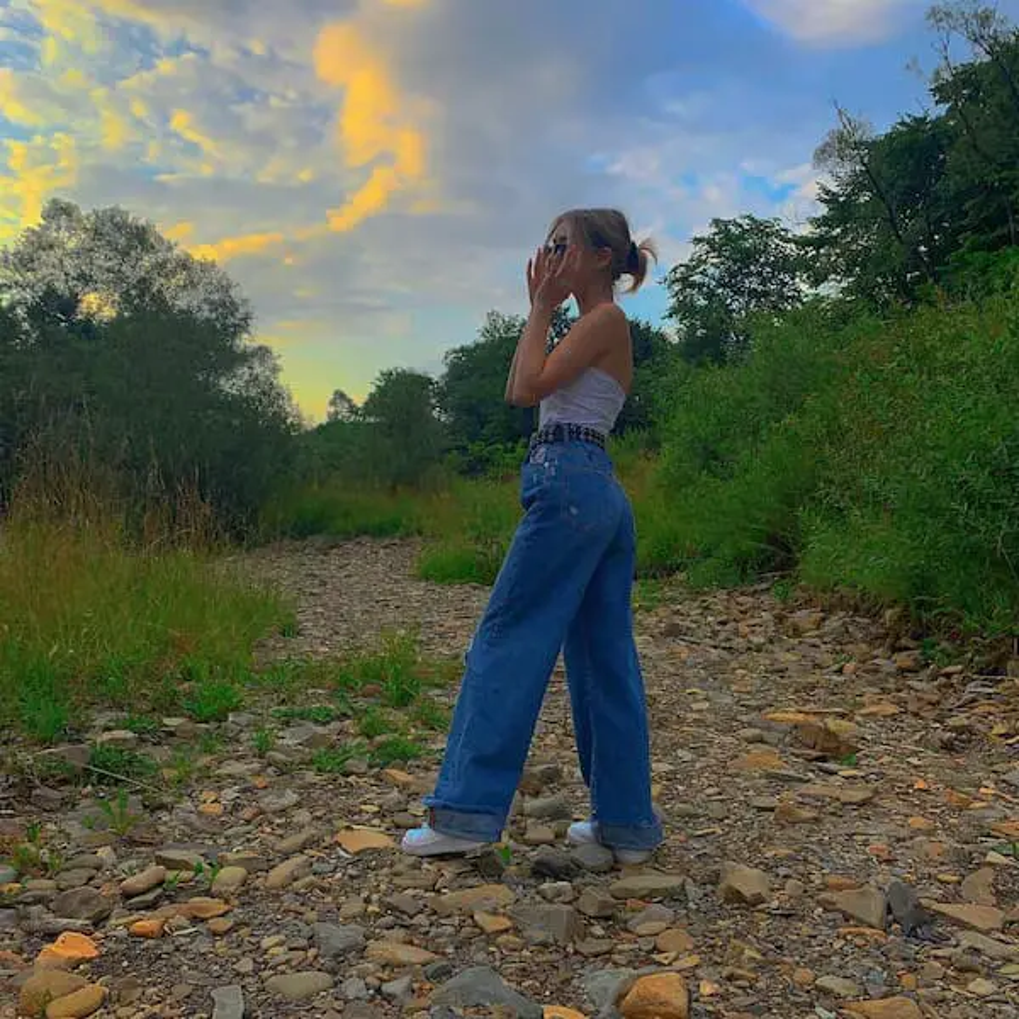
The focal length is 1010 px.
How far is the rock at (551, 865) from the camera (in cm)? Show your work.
Edge pixels: (530, 864), (579, 869)
Real span ≈ 14.0 cm
Span in the image = √((579 − 530)² + (869 − 864)²) = 49 px
Distance = focal length × real span ÷ span in the image = 1010 × 14.0 ÷ 49 = 288.6 cm
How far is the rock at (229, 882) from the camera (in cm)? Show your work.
Edge pixels: (212, 880), (245, 880)
Real span ≈ 9.2 cm
Span in the image = 245 − 212 = 33 px
Distance = focal length × real span ÷ span in the image = 1010 × 9.2 ÷ 33 = 281.6 cm
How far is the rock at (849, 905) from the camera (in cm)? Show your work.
Edge pixels: (820, 896), (887, 915)
Real span ≈ 17.9 cm
Span in the image = √((887 − 820)² + (915 − 896)²) = 70 px
Distance = focal length × real span ÷ span in the image = 1010 × 17.9 ÷ 70 = 258.3 cm
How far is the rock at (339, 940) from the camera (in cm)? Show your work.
Edge pixels: (313, 940), (365, 940)
Real span ≈ 12.4 cm
Span in the image = 365 − 313 = 52 px
Distance = focal length × real span ÷ span in the image = 1010 × 12.4 ÷ 52 = 240.8 cm
